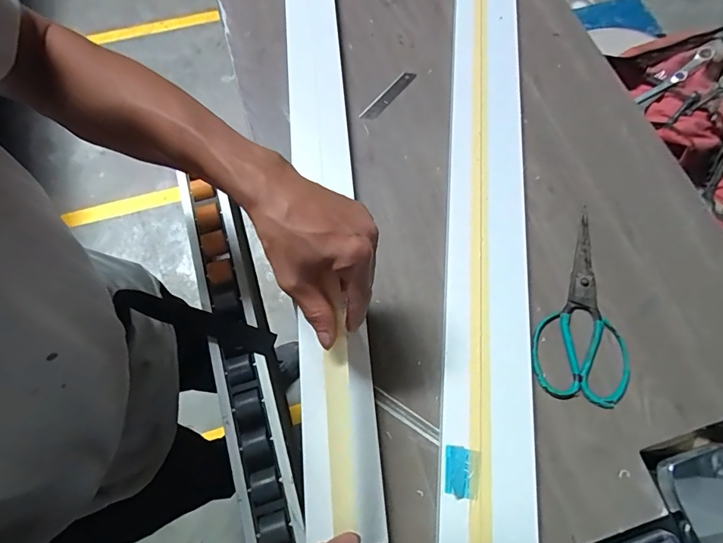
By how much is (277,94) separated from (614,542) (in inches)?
24.07

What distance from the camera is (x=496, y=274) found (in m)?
0.487

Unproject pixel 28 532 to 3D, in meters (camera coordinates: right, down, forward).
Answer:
(-0.272, 0.213, 0.355)

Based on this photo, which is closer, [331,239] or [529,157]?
[331,239]

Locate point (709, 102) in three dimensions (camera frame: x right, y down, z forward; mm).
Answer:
(668, -323, 831)

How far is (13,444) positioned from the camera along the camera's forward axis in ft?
0.956

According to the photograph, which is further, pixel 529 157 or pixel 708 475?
pixel 529 157

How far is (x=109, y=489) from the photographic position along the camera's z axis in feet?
1.437

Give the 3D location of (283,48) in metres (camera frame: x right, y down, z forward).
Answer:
(-0.107, -0.305, 0.592)

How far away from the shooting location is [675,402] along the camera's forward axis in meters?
0.431

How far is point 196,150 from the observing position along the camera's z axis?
1.031ft

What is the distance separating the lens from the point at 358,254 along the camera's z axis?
30.9cm

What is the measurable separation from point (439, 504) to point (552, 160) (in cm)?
40.6

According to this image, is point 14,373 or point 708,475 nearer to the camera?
point 14,373

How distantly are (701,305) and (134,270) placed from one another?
660 mm

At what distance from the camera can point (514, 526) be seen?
1.237 feet

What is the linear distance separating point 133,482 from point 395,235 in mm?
393

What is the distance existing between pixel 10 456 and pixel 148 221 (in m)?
1.347

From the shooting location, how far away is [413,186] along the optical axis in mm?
513

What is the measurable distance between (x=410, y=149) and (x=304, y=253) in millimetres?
284

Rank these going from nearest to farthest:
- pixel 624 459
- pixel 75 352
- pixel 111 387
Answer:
pixel 75 352, pixel 111 387, pixel 624 459

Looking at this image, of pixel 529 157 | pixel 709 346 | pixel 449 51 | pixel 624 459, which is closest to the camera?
pixel 624 459

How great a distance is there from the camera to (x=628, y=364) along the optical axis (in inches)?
17.43
